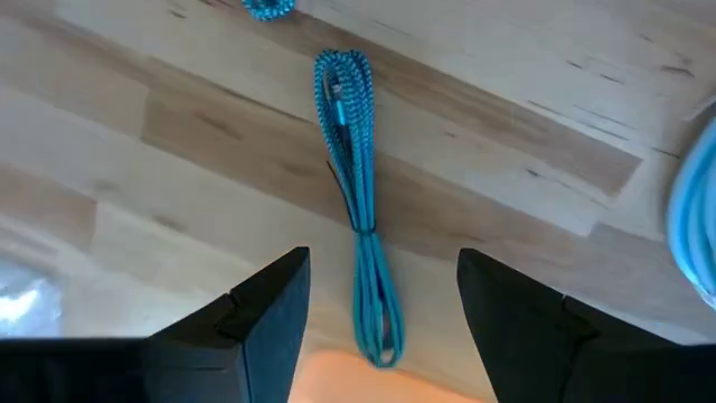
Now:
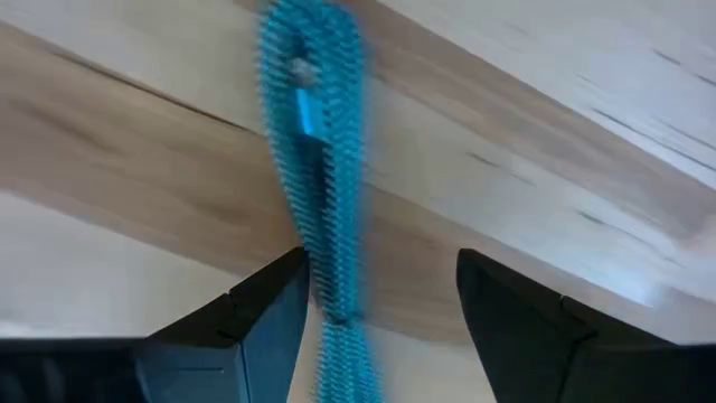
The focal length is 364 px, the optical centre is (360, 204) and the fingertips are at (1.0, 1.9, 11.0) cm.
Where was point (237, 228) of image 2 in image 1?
[306, 179]
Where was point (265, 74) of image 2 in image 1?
[319, 94]
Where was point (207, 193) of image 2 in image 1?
[289, 159]
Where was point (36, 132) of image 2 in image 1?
[201, 128]
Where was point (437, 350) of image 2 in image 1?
[430, 262]
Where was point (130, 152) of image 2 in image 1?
[247, 137]
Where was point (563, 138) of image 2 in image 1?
[507, 120]
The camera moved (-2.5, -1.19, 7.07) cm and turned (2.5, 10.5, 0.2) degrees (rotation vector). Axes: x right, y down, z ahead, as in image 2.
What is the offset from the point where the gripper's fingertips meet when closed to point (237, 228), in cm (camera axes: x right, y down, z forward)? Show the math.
Same point in image 1: (306, 179)
Lens distortion: small
With the camera's turn undone = (306, 179) rotated by (-2.5, -10.5, -0.2) degrees = (235, 195)
Shift in y = 195 - 228 = -33 px
Pixels from centre = 195 - 204 = -9 px
Depth = (focal length × move down - pixels from centre × move ahead) / shift = (364 × (-1.19) - (-9) × 7.07) / (-33) = (-433.16 - (-63.63)) / (-33) = -369.53 / (-33) = 11.2 cm
Right of the camera = (x - centre x) × depth / focal length = (237 - 360) × 11.2 / 364 = -3.8 cm
Down from the camera = (y - centre y) × depth / focal length = (228 - 204) × 11.2 / 364 = 0.7 cm
Offset = (right, down, depth) - fingertips = (-3.8, 0.7, 11.2) - (1.0, 1.9, 11.0) = (-4.8, -1.2, 0.2) cm
Between the fingers? maybe
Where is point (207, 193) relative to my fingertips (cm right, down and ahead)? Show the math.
Same point in image 1: (289, 159)
Lens distortion: small
With the camera's turn undone = (289, 159) rotated by (-2.5, -10.5, -0.2) degrees = (217, 173)
Shift in y = 173 - 193 = -20 px
Pixels from centre = 173 - 204 = -31 px
Depth = (focal length × move down - pixels from centre × move ahead) / shift = (364 × (-1.19) - (-31) × 7.07) / (-20) = (-433.16 - (-219.17)) / (-20) = -213.99 / (-20) = 10.7 cm
Right of the camera = (x - centre x) × depth / focal length = (207 - 360) × 10.7 / 364 = -4.5 cm
Down from the camera = (y - centre y) × depth / focal length = (193 - 204) × 10.7 / 364 = -0.3 cm
Offset = (right, down, depth) - fingertips = (-4.5, -0.3, 10.7) - (1.0, 1.9, 11.0) = (-5.5, -2.2, -0.3) cm
Between the fingers? no
